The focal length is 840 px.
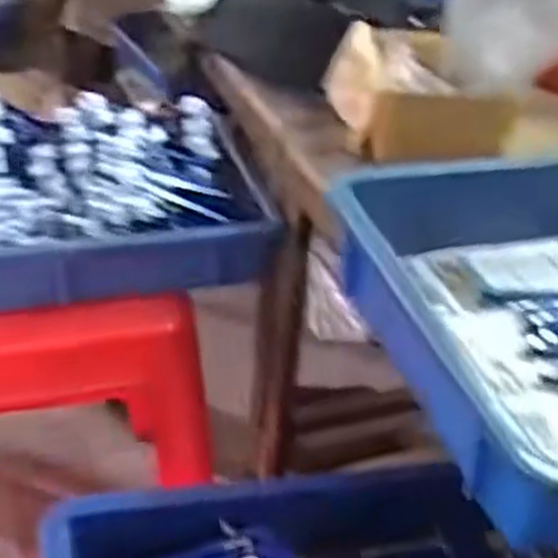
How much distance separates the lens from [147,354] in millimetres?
849

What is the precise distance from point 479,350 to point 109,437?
919mm

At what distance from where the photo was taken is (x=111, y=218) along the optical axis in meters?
0.824

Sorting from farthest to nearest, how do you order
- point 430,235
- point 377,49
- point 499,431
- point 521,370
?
point 377,49
point 430,235
point 521,370
point 499,431

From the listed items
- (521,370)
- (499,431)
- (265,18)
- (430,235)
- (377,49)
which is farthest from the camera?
(265,18)

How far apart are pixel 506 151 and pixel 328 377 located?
64.6 cm

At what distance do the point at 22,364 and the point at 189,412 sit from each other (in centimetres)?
17.5

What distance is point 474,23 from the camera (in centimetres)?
72.3

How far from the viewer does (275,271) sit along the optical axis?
0.884 m

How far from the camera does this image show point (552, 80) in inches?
42.19

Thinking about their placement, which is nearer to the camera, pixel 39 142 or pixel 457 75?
pixel 457 75

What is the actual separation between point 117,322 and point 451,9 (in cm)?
43.2

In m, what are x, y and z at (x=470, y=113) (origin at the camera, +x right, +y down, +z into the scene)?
(0.182, -0.157, 0.805)

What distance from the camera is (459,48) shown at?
75.8 centimetres

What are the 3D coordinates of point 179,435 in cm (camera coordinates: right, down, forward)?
(-10.4, 16.3, 87.3)

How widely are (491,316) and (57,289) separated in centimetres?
43.4

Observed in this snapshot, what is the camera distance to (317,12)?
3.261 ft

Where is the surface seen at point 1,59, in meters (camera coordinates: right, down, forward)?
(-0.777, -0.614, 2.391)

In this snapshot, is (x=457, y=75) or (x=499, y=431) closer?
(x=499, y=431)

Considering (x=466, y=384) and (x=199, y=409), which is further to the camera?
(x=199, y=409)

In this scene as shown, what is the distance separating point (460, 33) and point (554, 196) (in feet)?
0.538

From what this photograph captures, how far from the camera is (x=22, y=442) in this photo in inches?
51.73

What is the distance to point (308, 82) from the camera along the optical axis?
101.9cm
